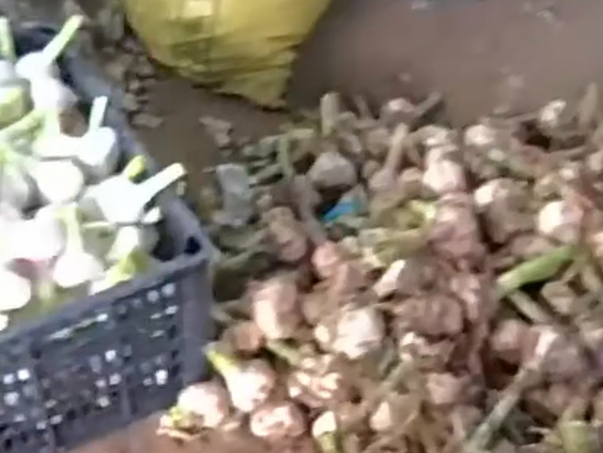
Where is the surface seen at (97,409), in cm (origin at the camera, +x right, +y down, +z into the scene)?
(-22.0, 19.5, 91.6)

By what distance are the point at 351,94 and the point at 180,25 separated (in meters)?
0.306

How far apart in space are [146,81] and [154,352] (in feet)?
1.872

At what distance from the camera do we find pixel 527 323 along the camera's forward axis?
889 mm

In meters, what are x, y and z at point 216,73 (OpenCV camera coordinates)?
(-0.134, -0.234, 1.338)

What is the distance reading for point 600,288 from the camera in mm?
911

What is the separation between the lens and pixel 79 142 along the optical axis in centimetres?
92.7

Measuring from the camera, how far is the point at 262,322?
95.5 cm

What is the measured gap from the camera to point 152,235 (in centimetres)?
89.3

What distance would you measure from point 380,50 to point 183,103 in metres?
0.366

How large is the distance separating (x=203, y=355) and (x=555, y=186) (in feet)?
1.451

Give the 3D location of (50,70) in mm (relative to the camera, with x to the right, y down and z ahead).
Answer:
(-299, -183, 1013)

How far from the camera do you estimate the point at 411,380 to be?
84.4 cm

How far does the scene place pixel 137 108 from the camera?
1.326 meters

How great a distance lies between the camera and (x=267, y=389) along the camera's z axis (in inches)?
37.04

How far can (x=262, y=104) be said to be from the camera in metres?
1.359
